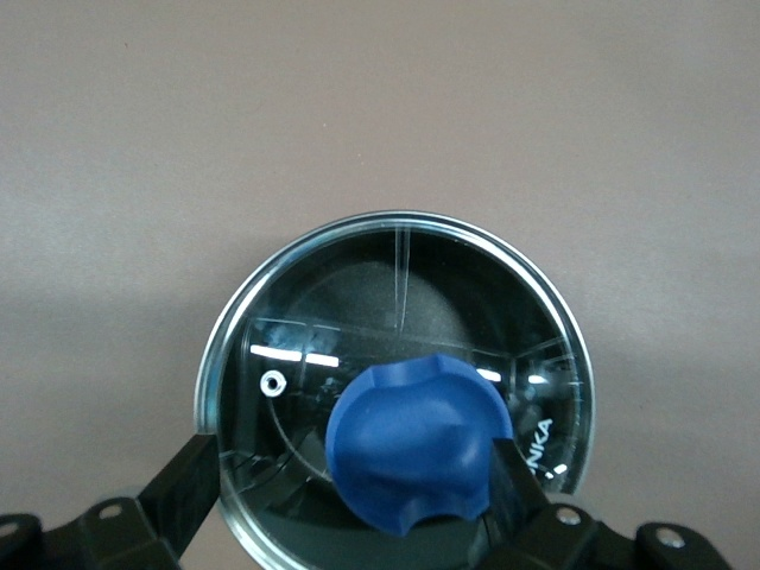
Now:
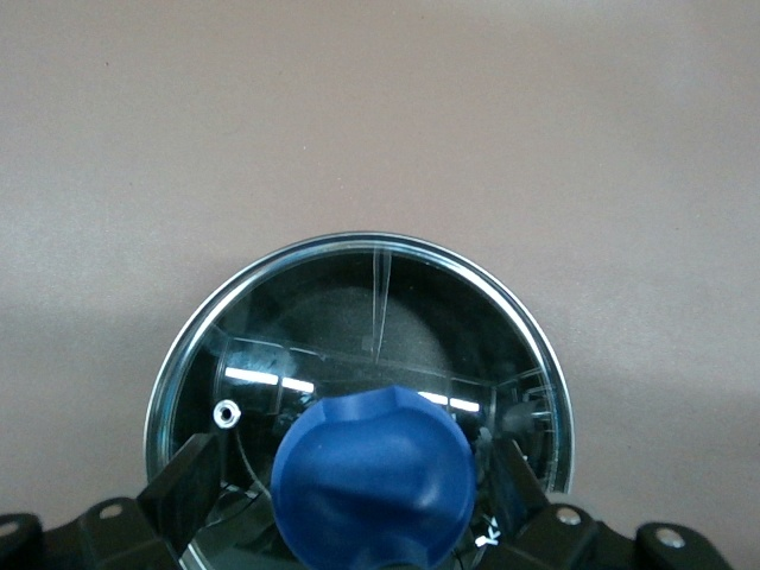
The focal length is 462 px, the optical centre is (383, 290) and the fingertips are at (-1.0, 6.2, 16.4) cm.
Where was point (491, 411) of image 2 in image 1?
[511, 381]
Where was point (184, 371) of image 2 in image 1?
[229, 345]
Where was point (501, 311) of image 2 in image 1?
[524, 284]
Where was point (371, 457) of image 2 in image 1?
[415, 419]
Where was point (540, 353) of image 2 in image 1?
[563, 323]
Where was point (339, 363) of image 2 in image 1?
[364, 339]
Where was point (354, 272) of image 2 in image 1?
[376, 247]
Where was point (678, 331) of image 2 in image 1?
[689, 296]
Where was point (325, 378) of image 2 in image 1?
[353, 350]
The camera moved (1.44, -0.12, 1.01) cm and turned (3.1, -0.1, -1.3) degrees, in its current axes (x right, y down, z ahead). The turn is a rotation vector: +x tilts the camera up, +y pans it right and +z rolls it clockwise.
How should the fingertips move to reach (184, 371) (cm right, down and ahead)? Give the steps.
Same point in image 1: (229, 345)
Lens distortion: small
With the camera's turn undone = (229, 345) rotated by (-3.1, 0.1, 1.3) degrees = (227, 367)
Shift in x = 227 − 184 = 43 px
Pixels from centre = 227 − 383 = -156 px
Depth = (focal length × move right − pixels from centre × move ahead) / shift = (462 × 1.44 − (-156) × 1.01) / 43 = (665.28 − (-157.56)) / 43 = 822.84 / 43 = 19.1 cm
Right of the camera = (x − centre x) × depth / focal length = (184 − 383) × 19.1 / 462 = -8.2 cm
Down from the camera = (y − centre y) × depth / focal length = (371 − 290) × 19.1 / 462 = 3.3 cm
From the fingertips = (right, down, depth) − fingertips = (-8.2, 3.3, 19.1) − (-1.0, 6.2, 16.4) = (-7.2, -2.9, 2.7) cm
Would closing now pinch that exact spot? no
